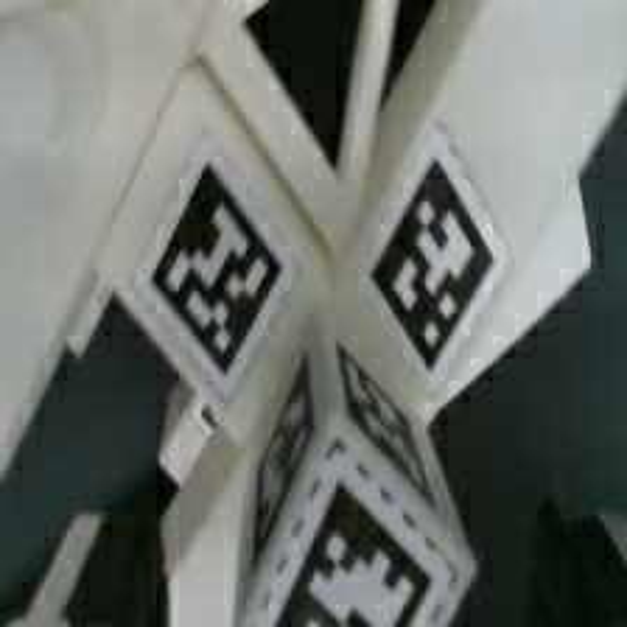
How far is the spot at pixel (4, 160) to the spot at pixel (365, 575) (millimeters)?
=> 78 mm
Using depth, how far is the spot at pixel (370, 253) from the spot at pixel (440, 253) (millimeters)?
=> 15 mm
Let me check the distance from the spot at pixel (491, 410) to the spot at pixel (421, 578). Measure in millimeters.
=> 157 mm
